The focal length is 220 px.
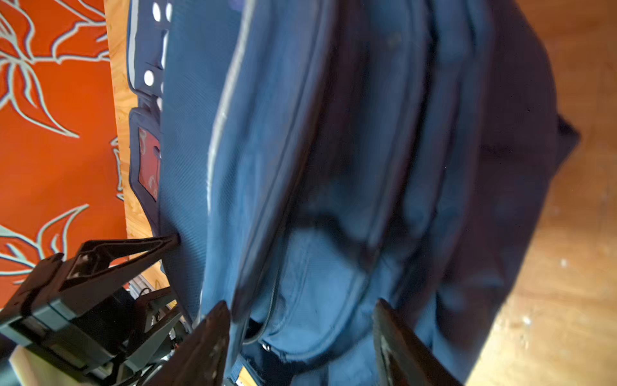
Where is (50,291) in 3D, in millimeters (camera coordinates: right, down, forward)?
(-166, 65, 142)

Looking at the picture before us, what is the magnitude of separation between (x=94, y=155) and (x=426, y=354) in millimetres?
784

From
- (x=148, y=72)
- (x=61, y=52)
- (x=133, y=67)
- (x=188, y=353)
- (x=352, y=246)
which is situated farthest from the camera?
(x=61, y=52)

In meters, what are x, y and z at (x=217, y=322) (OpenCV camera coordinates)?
(-0.031, 0.047, 0.080)

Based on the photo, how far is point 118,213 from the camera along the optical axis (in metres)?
0.622

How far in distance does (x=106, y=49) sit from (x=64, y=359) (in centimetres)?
69.6

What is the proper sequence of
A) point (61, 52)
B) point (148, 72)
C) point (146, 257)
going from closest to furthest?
point (146, 257)
point (148, 72)
point (61, 52)

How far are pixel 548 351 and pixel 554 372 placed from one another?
0.42 inches

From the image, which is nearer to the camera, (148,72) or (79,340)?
(79,340)

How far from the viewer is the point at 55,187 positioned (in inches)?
20.57

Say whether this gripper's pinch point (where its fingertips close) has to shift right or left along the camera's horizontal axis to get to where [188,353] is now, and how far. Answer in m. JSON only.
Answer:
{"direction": "left", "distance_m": 0.033}

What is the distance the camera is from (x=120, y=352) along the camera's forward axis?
178 millimetres

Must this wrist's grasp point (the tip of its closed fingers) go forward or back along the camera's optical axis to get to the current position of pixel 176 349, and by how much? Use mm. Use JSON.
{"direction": "back", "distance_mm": 28}

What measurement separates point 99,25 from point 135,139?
502 mm

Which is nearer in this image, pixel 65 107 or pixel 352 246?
pixel 352 246

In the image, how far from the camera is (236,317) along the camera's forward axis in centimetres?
10.6

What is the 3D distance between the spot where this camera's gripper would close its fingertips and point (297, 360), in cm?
8.5

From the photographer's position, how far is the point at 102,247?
187mm

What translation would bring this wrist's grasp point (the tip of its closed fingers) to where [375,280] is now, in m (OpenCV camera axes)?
(0.039, -0.004, 0.018)

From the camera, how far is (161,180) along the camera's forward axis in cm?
19.6

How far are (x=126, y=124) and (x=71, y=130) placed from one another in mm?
159

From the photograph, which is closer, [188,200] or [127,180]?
[188,200]

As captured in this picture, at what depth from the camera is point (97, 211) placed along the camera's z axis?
1.924ft

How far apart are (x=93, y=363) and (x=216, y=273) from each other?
138 millimetres

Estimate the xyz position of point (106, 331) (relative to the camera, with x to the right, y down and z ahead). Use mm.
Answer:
(-158, 110, 175)

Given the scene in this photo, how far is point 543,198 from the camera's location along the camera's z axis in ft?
0.333

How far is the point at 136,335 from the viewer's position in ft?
0.627
